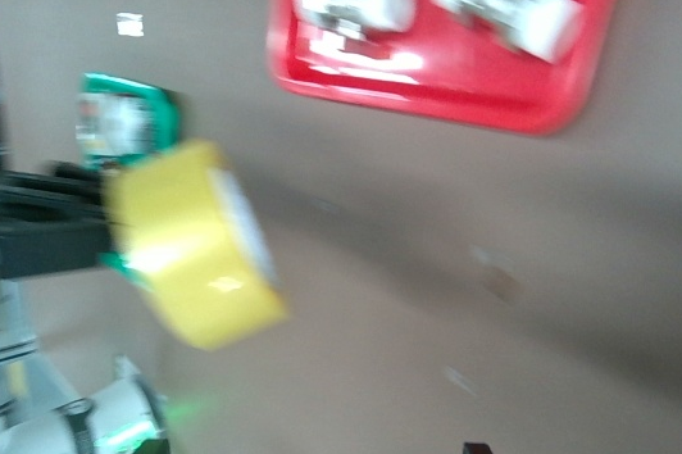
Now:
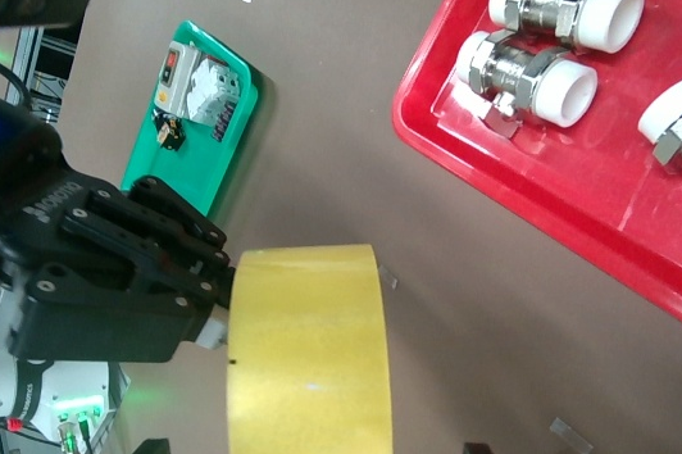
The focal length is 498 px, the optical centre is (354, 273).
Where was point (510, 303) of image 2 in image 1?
[417, 182]
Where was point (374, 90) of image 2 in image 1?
[260, 64]
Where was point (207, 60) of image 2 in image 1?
[123, 99]
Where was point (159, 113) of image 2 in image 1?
[103, 160]
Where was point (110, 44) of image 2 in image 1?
[34, 122]
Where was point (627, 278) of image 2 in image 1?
[477, 121]
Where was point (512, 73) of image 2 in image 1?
[346, 5]
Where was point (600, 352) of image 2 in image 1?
[488, 187]
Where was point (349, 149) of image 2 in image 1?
[259, 120]
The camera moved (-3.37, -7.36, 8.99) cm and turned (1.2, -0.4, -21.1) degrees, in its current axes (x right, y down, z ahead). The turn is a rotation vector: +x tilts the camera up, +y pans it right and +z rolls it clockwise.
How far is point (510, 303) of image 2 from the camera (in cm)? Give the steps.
Match in image 1: (417, 182)
Lens distortion: small
Corrected for the turn = (417, 182) rotated by (-1.2, 0.4, 21.1) degrees = (447, 222)
Disparity in y = 222 - 303 = -81 px
Pixels from centre = 222 - 273 = -51 px
Depth = (focal length × move down - pixels from centre × move ahead) / disparity = (498 × (-7.36) - (-51) × 8.99) / (-81) = (-3665.28 - (-458.49)) / (-81) = -3206.79 / (-81) = 39.6 cm
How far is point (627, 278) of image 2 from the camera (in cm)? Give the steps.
Match in image 1: (477, 121)
Lens distortion: small
Corrected for the turn = (477, 121) rotated by (-1.2, 0.4, 21.1) degrees = (524, 187)
Disparity in x = 524 - 627 = -103 px
Pixels from centre = 524 - 354 = 170 px
Depth = (focal length × move right - pixels from centre × move ahead) / disparity = (498 × (-3.37) - 170 × 8.99) / (-103) = (-1678.26 - 1528.3) / (-103) = -3206.56 / (-103) = 31.1 cm
